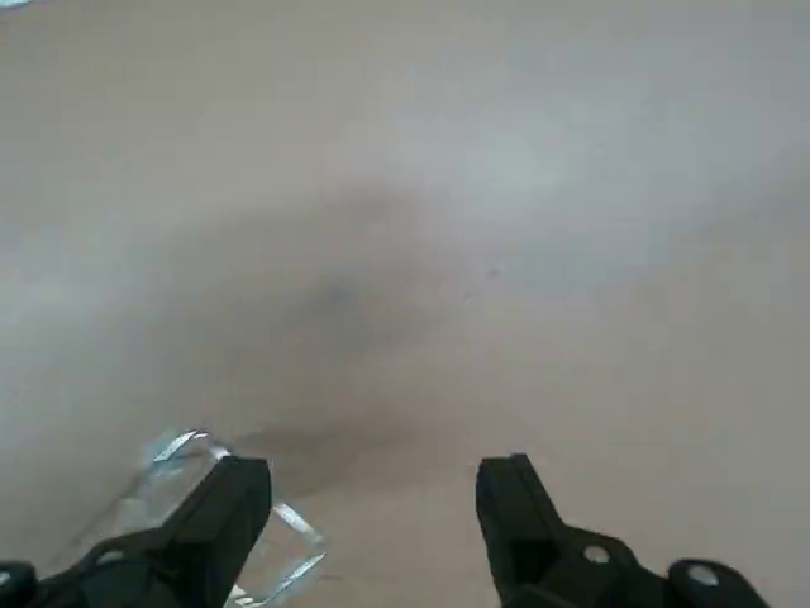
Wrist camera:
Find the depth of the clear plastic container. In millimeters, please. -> 539 millimeters.
